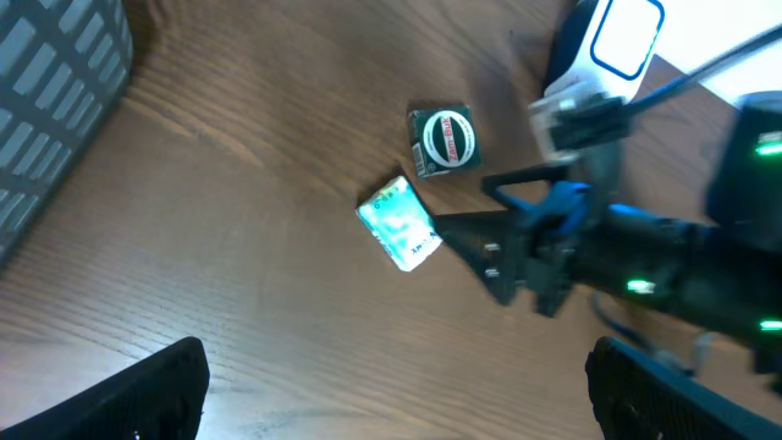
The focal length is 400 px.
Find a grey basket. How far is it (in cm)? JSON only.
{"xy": [66, 42], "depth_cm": 20.0}
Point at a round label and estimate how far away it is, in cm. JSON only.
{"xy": [449, 135], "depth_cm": 39.4}
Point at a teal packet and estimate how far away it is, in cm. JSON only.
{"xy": [395, 218], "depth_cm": 35.9}
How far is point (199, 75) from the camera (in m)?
0.346
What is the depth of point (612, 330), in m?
0.473
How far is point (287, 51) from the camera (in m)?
0.373
